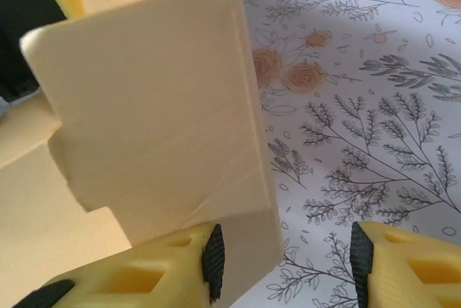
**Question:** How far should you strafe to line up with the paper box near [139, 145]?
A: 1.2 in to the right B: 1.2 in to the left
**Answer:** B: 1.2 in to the left

